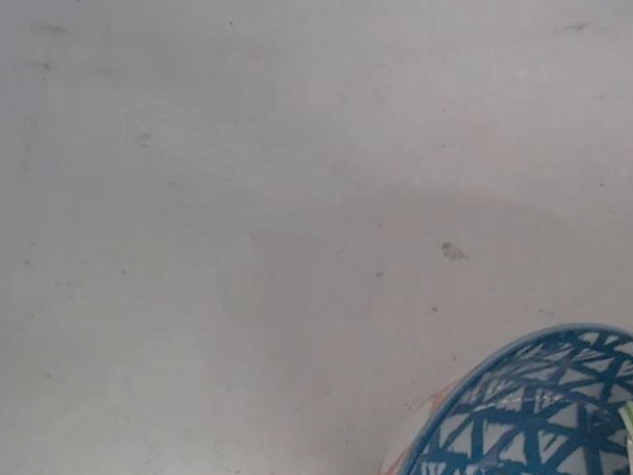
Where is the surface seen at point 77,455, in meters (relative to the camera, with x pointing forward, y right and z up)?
(0.161, -0.054, -0.048)

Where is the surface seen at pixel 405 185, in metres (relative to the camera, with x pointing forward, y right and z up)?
(0.201, 0.028, 0.014)

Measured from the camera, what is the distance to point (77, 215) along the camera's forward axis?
168 millimetres

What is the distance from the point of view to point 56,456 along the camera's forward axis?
15.9 centimetres

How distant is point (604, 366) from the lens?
0.164m

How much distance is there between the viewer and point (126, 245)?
0.170m

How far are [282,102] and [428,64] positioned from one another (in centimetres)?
4.9

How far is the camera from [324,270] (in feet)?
0.617

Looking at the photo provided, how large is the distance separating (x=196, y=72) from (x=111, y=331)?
0.209ft

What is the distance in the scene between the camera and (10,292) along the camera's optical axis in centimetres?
16.1

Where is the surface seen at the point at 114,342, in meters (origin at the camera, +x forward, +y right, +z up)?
(0.167, -0.046, -0.025)

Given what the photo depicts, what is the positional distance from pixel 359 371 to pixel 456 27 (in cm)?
10.5

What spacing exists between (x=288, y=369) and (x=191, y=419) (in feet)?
0.091

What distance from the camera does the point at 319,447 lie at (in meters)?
0.181

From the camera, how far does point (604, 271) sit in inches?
9.00

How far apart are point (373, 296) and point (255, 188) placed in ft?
0.140

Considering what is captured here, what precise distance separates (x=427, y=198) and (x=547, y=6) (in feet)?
0.264

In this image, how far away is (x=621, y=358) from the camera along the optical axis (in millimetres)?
160
